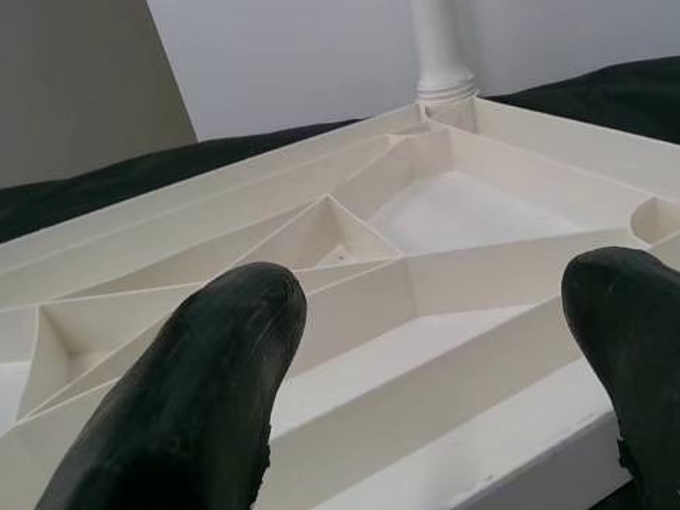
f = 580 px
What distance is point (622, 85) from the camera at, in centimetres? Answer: Roughly 47.9 cm.
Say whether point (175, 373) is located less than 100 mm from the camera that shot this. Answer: yes
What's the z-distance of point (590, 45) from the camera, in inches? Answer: 19.2 in or so.
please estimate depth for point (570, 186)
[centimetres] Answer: I'd estimate 30.6 cm.
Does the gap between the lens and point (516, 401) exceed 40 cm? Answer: no
